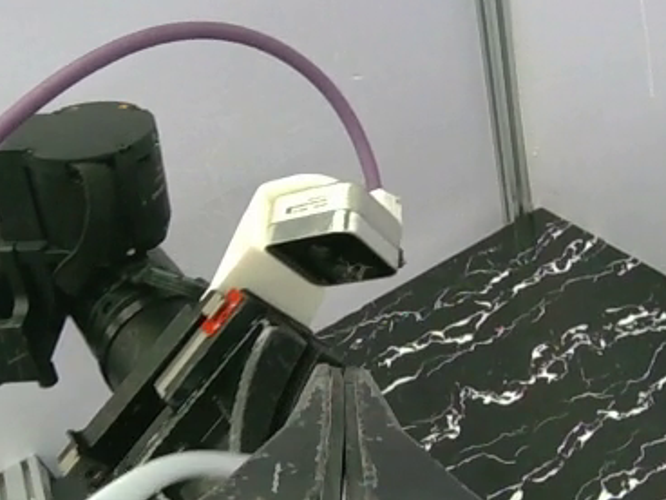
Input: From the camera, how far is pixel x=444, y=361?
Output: approx. 81.8 cm
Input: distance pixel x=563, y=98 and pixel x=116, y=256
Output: approx. 68.6 cm
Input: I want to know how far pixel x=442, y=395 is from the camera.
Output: approx. 77.7 cm
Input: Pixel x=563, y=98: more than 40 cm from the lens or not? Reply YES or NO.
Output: YES
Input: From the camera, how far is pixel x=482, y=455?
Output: approx. 70.3 cm
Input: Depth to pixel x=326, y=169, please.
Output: approx. 87.4 cm
